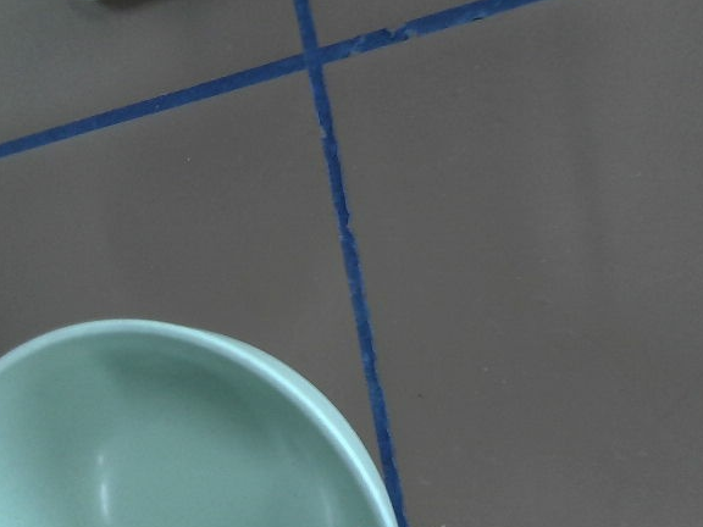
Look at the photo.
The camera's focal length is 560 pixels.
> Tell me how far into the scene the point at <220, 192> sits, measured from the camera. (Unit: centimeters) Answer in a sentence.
The point at <220, 192> sits about 37.4 centimeters away.
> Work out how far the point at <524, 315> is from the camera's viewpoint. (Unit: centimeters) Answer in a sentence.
The point at <524, 315> sits about 32.3 centimeters away.
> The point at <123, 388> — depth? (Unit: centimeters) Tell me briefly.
Looks like 19.3 centimeters.
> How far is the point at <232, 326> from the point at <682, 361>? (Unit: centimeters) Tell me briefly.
27.0 centimeters or so.
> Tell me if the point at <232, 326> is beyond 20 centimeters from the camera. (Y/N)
Y
